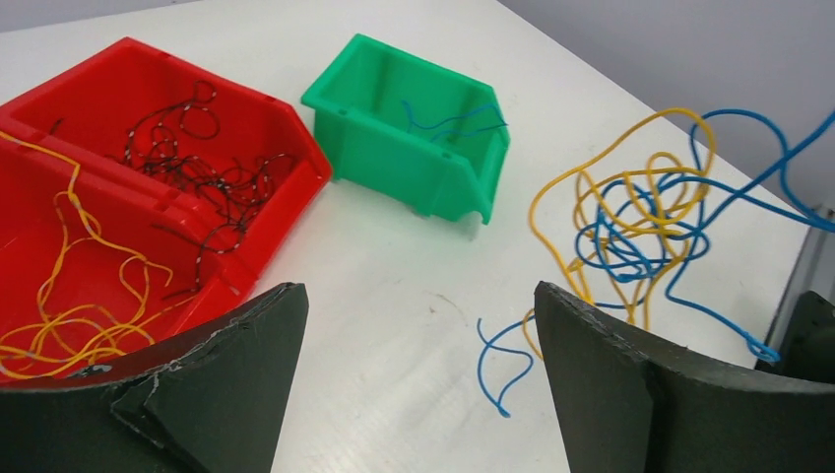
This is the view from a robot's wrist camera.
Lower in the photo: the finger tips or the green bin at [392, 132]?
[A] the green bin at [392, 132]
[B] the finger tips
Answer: B
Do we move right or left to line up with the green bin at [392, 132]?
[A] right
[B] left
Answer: B
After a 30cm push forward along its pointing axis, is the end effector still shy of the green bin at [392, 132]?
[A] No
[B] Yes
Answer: A
